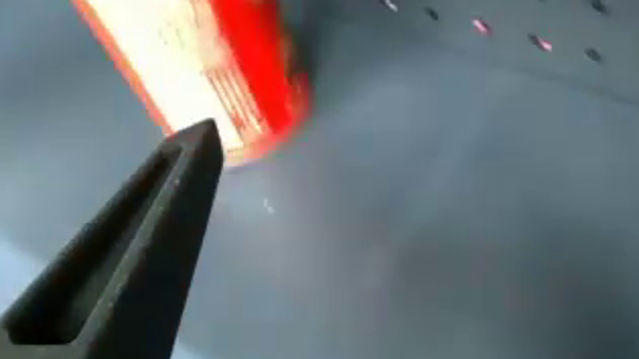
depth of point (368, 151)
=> I'd say 272 millimeters.
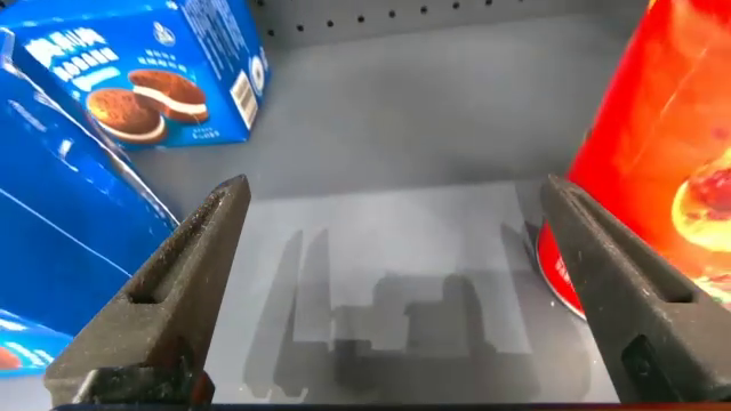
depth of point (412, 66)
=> I'd say 269 millimeters.
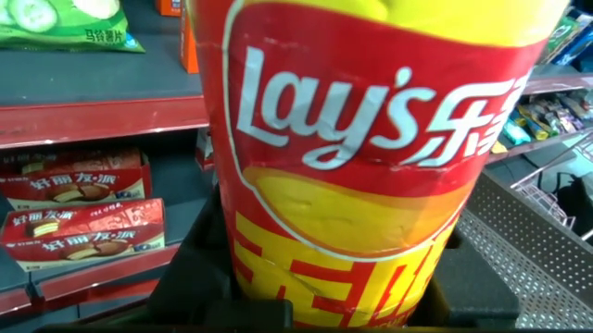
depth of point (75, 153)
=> I'd say 630 millimeters.
